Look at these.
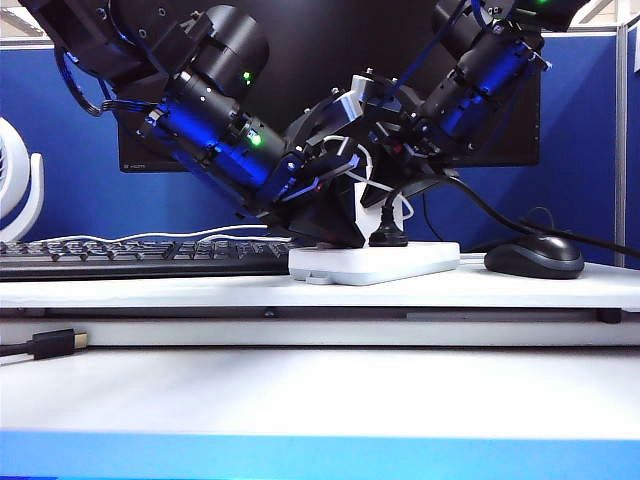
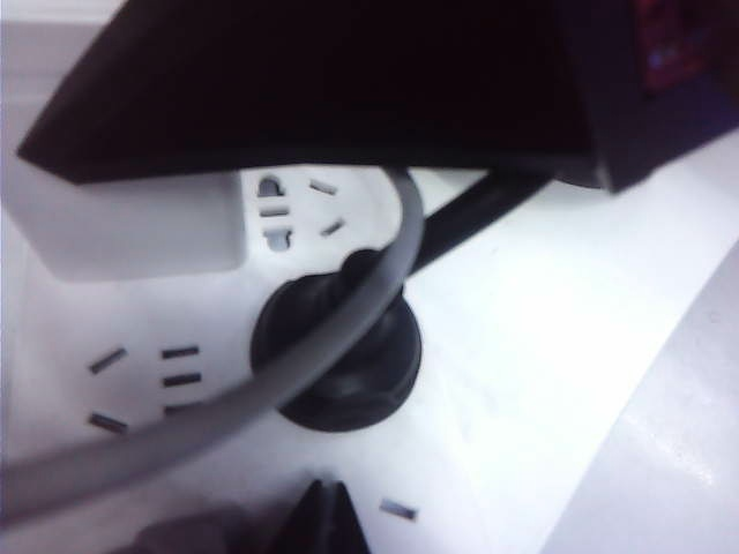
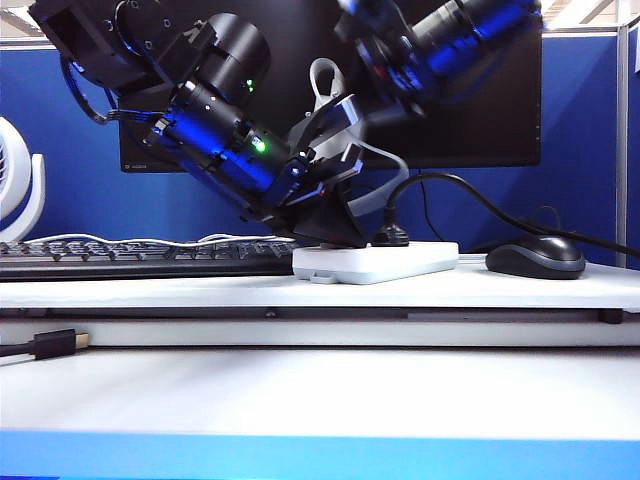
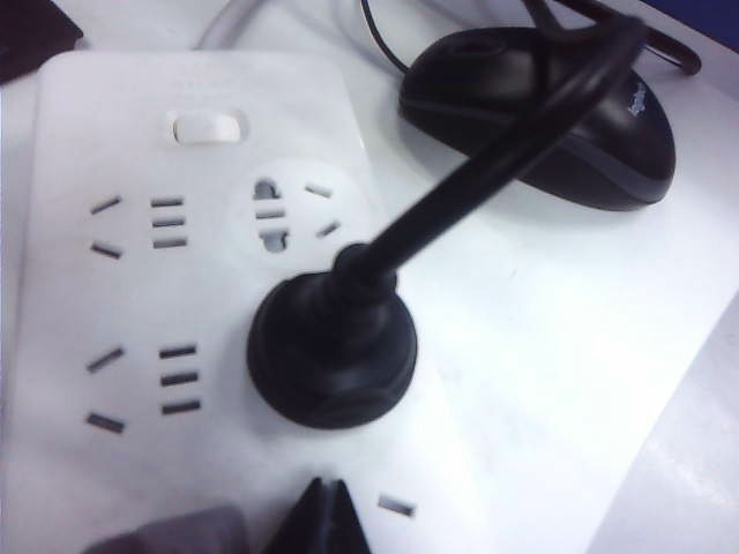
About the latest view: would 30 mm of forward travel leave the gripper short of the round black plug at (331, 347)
no
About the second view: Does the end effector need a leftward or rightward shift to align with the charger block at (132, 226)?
left
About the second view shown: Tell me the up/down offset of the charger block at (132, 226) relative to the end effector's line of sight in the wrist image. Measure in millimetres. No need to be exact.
37 up
